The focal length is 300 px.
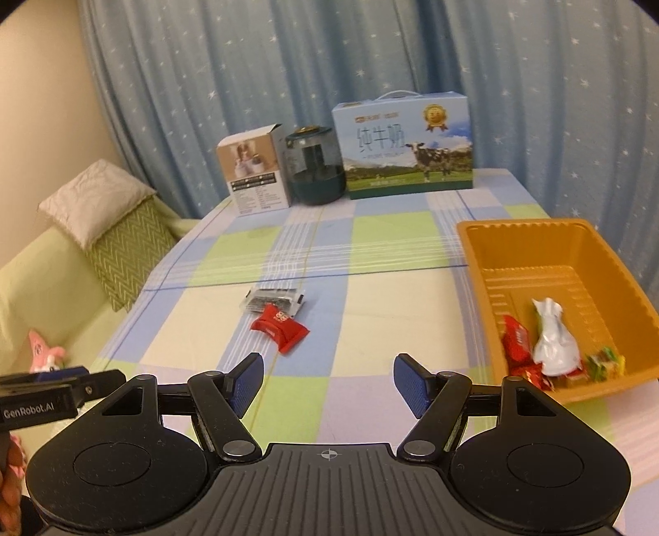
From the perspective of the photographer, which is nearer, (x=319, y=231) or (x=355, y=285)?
(x=355, y=285)

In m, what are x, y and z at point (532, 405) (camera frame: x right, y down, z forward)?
(0.059, 0.035, 0.070)

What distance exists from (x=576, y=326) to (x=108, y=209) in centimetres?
143.6

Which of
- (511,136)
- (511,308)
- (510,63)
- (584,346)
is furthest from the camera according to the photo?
(511,136)

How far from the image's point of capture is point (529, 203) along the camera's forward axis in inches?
19.73

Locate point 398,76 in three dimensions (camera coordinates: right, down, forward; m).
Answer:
(0.167, -0.500, 0.603)

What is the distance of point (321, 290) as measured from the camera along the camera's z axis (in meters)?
0.434

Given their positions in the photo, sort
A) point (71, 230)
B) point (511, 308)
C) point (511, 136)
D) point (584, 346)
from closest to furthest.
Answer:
point (584, 346)
point (511, 308)
point (511, 136)
point (71, 230)

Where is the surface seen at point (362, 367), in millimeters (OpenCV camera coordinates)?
(36, 87, 320)

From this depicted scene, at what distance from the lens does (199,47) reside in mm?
784

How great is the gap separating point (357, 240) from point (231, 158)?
35.0 centimetres

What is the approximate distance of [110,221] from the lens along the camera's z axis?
1.006 metres

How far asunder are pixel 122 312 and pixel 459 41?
58.96 inches

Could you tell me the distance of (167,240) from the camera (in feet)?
3.994

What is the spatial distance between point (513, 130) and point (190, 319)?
0.842 m

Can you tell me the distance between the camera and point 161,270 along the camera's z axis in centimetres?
59.1

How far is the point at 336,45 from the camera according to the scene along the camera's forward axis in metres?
0.688

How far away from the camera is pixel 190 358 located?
37.9cm

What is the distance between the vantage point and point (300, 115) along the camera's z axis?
0.856 m

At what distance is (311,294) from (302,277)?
0.045 m

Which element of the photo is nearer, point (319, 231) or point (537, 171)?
point (319, 231)

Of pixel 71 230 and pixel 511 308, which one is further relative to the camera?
pixel 71 230

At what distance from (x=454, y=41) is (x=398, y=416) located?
30.51 inches
